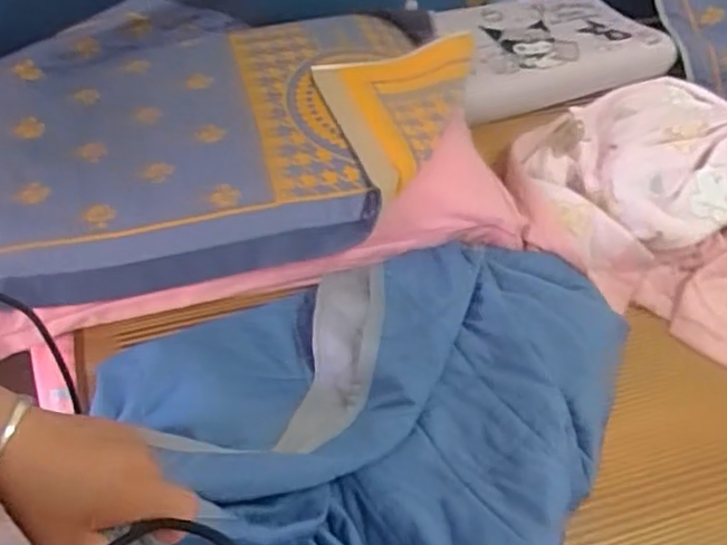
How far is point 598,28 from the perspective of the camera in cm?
116.6

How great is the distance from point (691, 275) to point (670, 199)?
0.322 feet

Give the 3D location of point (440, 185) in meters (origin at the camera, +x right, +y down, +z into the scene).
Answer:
(0.091, -0.103, 0.842)

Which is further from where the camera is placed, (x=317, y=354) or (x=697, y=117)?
(x=697, y=117)

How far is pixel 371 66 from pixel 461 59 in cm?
12.3

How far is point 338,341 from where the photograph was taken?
751 millimetres

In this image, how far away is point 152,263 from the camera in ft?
2.563

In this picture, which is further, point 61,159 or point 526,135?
point 526,135

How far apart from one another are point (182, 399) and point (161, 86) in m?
0.421

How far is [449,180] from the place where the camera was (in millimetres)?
849

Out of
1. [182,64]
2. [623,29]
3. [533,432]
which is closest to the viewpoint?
[533,432]

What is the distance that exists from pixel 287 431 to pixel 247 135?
1.198ft

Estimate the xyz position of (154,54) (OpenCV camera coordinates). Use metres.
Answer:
(-0.276, -0.288, 0.916)

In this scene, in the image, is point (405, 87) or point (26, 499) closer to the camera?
point (26, 499)

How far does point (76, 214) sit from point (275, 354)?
0.907 feet

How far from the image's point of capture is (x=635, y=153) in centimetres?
91.5

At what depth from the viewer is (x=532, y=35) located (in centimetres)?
113.9

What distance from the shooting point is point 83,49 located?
90.0 cm

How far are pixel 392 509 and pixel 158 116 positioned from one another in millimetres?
547

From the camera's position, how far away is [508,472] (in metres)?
0.689

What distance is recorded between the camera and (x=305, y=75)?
2.950 feet

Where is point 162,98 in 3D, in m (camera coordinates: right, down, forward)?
(-0.256, -0.220, 0.879)

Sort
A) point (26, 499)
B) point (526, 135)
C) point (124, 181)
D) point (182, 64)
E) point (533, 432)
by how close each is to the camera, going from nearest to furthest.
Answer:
point (26, 499) < point (533, 432) < point (124, 181) < point (182, 64) < point (526, 135)
